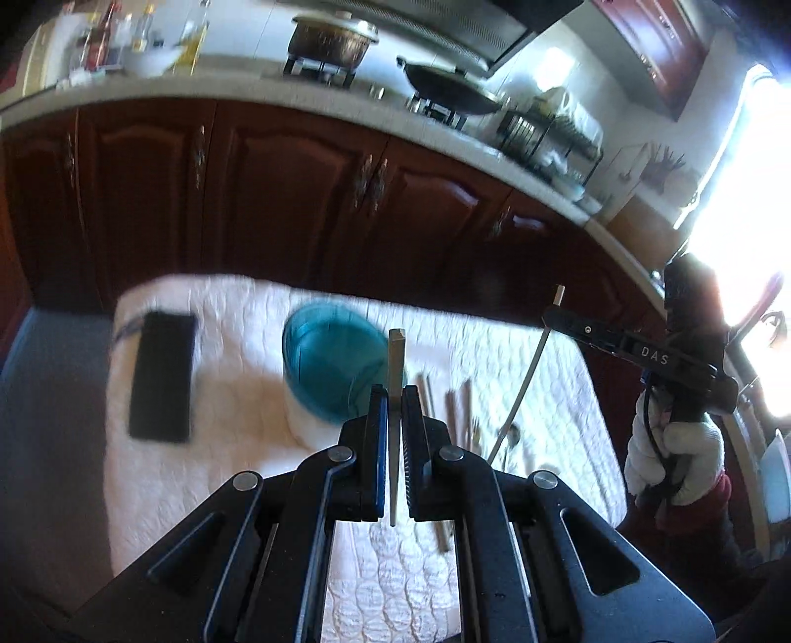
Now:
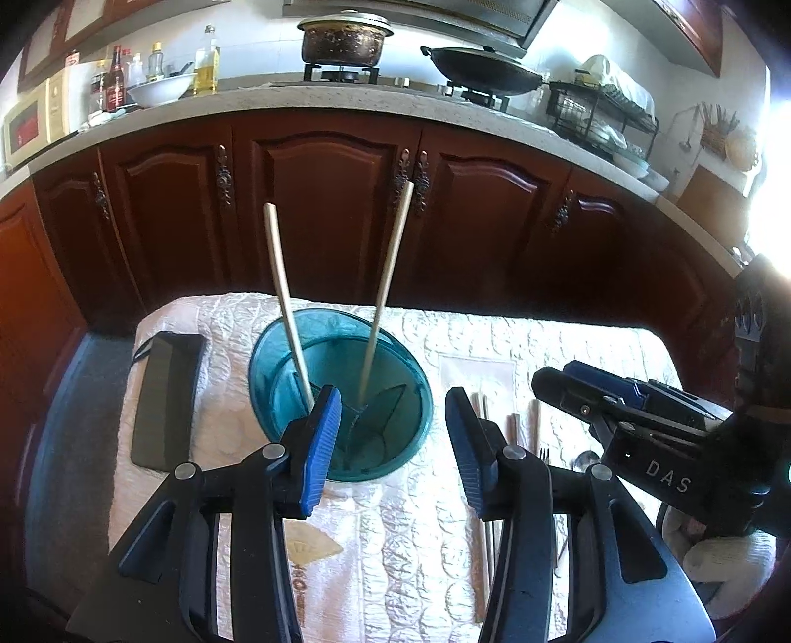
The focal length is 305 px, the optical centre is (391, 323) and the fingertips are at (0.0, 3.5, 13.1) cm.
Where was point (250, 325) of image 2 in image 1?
[241, 306]
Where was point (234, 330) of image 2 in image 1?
[227, 311]
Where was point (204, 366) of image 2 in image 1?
[198, 343]
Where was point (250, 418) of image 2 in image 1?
[244, 389]
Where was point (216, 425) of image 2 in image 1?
[213, 396]
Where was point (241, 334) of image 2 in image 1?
[233, 315]
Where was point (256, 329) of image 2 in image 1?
[248, 310]
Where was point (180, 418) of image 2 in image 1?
[177, 391]
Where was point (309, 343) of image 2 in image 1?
[312, 328]
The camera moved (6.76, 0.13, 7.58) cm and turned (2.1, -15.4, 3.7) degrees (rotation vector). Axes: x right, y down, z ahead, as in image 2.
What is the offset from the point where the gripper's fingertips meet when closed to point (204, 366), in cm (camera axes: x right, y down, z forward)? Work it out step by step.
In image 1: (198, 343)
Lens distortion: noticeable, but triangulation still works here
Corrected for the turn = (198, 343) rotated by (-2.1, 15.4, -3.7) degrees = (299, 360)
Disparity in x = 299 − 204 = 95 px
Pixels from centre = 299 − 391 = -92 px
Depth = (focal length × move right − pixels from centre × move ahead) / disparity = (305 × 6.76 − (-92) × 7.58) / 95 = (2061.8 − (-697.36)) / 95 = 2759.16 / 95 = 29.0 cm
Right of the camera ≈ -20.6 cm
Down from the camera ≈ 4.8 cm
Offset = (right, down, depth) − fingertips = (-20.6, 4.8, 29.0) − (0.0, 3.5, 13.1) = (-20.6, 1.3, 15.9) cm
Between the fingers? no
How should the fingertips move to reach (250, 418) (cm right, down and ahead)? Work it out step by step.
In image 1: (244, 389)
Lens distortion: noticeable, but triangulation still works here
Corrected for the turn = (244, 389) rotated by (-2.1, 15.4, -3.7) degrees = (339, 401)
Disparity in x = 339 − 250 = 89 px
Pixels from centre = 339 − 391 = -52 px
Depth = (focal length × move right − pixels from centre × move ahead) / disparity = (305 × 6.76 − (-52) × 7.58) / 89 = (2061.8 − (-394.16)) / 89 = 2455.96 / 89 = 27.6 cm
Right of the camera ≈ -14.3 cm
Down from the camera ≈ 9.6 cm
Offset = (right, down, depth) − fingertips = (-14.3, 9.6, 27.6) − (0.0, 3.5, 13.1) = (-14.3, 6.1, 14.5) cm
Between the fingers? no
